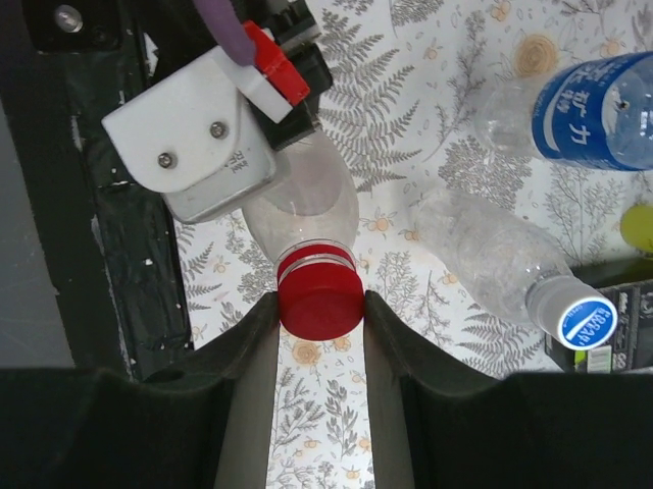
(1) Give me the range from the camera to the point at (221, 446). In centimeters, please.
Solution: About 6.5 centimeters.
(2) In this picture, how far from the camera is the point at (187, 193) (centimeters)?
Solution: About 13.4 centimeters.
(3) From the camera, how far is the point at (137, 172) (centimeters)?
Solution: About 13.0 centimeters.
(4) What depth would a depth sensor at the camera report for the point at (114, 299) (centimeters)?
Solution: About 39.2 centimeters.
